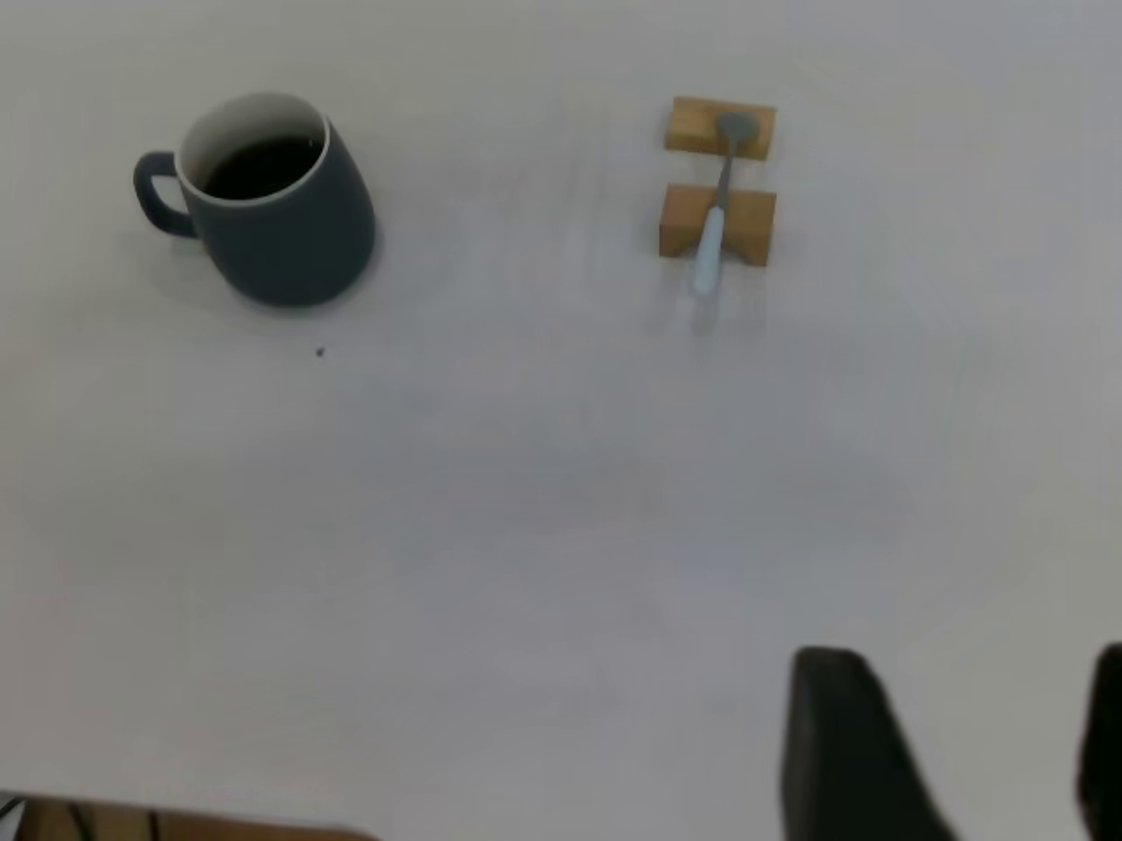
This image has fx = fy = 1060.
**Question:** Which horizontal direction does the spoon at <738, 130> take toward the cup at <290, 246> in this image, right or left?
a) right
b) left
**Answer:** b)

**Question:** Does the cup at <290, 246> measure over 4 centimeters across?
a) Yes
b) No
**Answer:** a)

